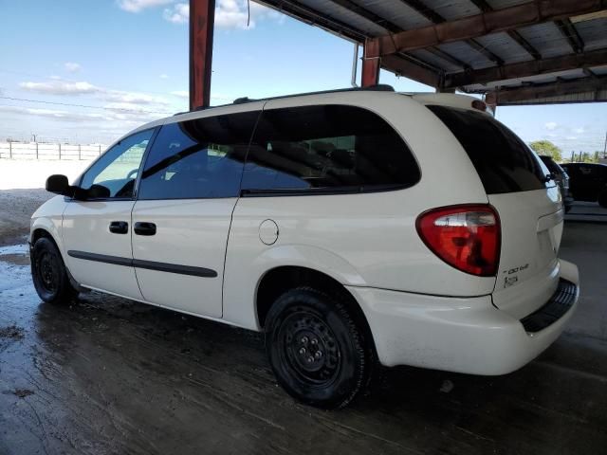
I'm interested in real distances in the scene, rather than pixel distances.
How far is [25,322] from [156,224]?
72.0 inches

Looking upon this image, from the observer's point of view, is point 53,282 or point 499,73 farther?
point 499,73

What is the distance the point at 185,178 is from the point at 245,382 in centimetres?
146

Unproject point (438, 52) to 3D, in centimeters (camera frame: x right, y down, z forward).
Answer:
(435, -563, 1454)

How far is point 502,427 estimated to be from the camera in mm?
2463

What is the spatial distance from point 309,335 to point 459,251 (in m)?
0.99

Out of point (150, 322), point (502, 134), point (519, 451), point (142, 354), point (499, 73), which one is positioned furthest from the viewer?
point (499, 73)

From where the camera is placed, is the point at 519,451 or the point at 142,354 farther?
the point at 142,354

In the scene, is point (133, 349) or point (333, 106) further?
point (133, 349)

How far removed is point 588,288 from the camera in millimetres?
4965

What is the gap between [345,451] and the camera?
2240 millimetres

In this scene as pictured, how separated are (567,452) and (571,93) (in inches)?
849

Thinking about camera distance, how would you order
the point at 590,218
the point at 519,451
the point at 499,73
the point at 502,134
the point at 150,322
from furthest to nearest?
the point at 499,73, the point at 590,218, the point at 150,322, the point at 502,134, the point at 519,451

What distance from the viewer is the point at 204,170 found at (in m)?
3.10

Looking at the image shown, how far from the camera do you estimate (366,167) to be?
2354 millimetres

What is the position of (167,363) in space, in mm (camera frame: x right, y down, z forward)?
(-974, 974, 3232)

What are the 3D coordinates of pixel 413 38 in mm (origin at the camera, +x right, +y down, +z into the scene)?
(2909, -5025, 12000)

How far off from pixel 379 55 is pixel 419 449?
38.9ft

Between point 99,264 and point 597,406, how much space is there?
145 inches

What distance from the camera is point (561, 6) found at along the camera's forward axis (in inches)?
383

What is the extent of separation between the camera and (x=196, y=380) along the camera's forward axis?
117 inches

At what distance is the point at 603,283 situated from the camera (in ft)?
17.0

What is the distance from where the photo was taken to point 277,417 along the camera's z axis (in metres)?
2.54
